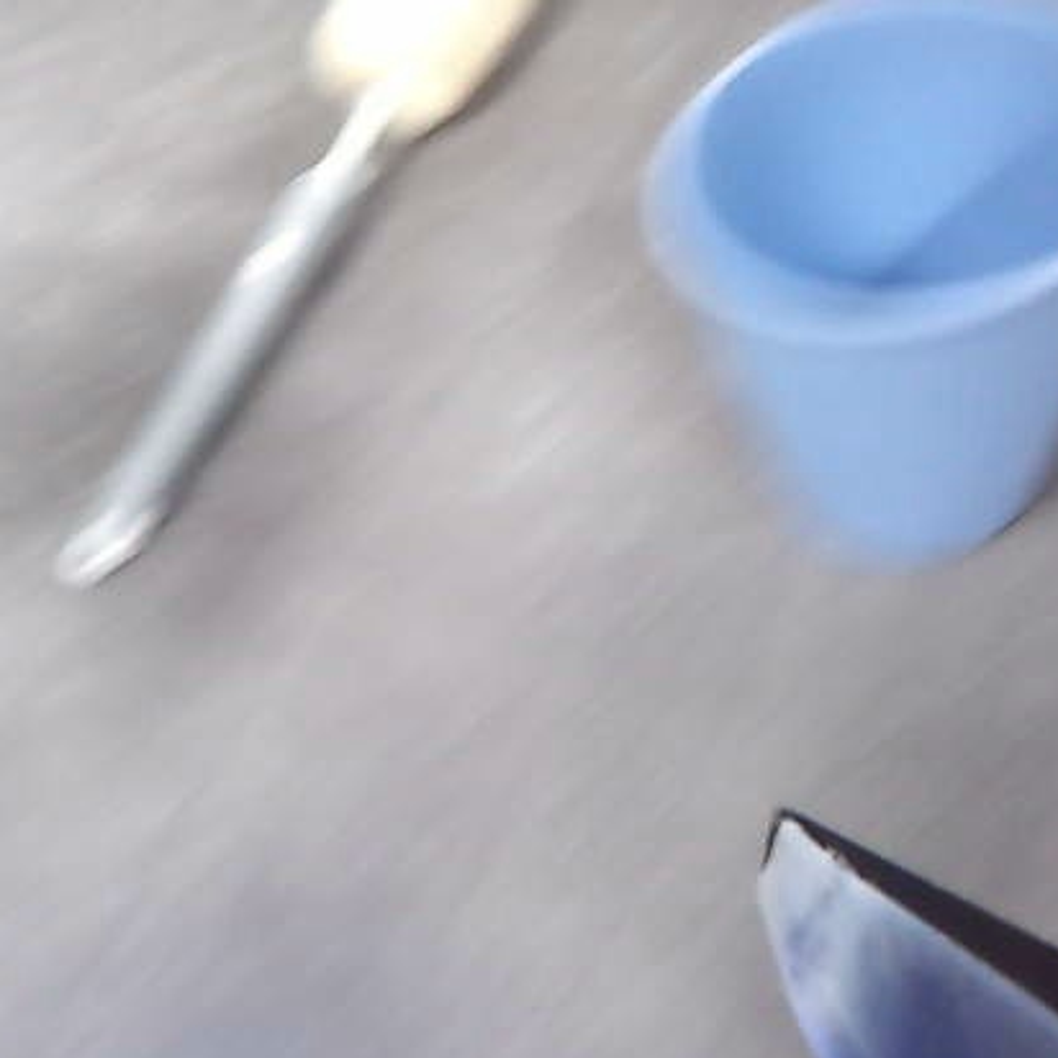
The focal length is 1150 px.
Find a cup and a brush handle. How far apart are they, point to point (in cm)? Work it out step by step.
Cup: at (897, 206), depth ≈ 25.1 cm
Brush handle: at (309, 219), depth ≈ 38.5 cm
Offset in the image plane ≈ 14.0 cm
Depth offset = 38.5 - 25.1 = 13.4 cm
Distance = √(offset in the image plane² + depth offset²) = √(14.0² + 13.4²) = 19.4 cm
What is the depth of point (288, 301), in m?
0.387
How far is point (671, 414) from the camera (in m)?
0.322
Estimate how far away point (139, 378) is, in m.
0.408
